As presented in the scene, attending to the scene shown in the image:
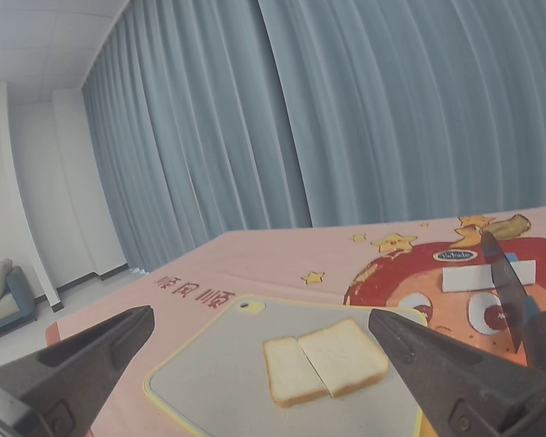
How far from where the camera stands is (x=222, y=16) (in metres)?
0.95

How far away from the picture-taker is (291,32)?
847mm

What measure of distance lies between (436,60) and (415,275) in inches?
32.38

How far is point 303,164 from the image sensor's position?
1.01 meters

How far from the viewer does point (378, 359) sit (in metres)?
0.17

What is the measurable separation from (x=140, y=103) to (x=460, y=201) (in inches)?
87.25

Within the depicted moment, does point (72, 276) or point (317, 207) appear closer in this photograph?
point (317, 207)

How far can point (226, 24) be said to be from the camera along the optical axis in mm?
964

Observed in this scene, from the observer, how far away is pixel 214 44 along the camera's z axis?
3.488 feet

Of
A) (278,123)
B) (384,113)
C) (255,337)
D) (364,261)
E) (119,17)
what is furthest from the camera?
(119,17)

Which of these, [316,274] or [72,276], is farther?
[72,276]

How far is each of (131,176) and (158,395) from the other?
231.5 centimetres

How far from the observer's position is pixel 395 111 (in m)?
0.77

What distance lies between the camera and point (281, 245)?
1.759 feet

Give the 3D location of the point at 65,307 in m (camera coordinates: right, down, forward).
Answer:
(-2.381, 1.095, 1.974)

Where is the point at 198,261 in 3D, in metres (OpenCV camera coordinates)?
(-0.185, 0.110, 0.554)

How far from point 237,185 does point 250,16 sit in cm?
91.8

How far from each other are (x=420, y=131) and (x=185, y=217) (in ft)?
5.27

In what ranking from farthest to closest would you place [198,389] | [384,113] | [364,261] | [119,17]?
1. [119,17]
2. [384,113]
3. [364,261]
4. [198,389]

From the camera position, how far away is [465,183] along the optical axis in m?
0.72

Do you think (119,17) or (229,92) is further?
(119,17)

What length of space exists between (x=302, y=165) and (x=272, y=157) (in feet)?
0.58

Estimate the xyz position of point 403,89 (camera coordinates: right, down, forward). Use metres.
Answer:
(0.509, -0.485, 0.728)
